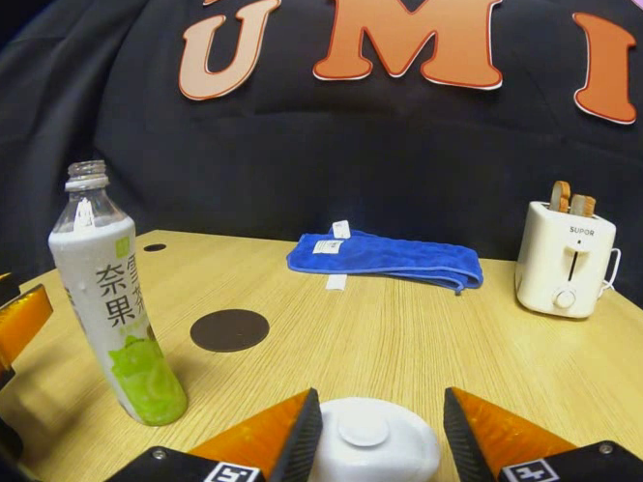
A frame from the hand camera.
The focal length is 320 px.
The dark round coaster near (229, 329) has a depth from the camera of 35.4 cm.
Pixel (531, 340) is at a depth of 30.3 cm.
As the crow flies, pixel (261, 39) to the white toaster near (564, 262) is 78.1 cm.
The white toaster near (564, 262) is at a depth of 32.8 cm.
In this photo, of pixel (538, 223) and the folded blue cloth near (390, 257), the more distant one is the folded blue cloth near (390, 257).
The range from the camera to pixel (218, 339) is 33.0 cm.
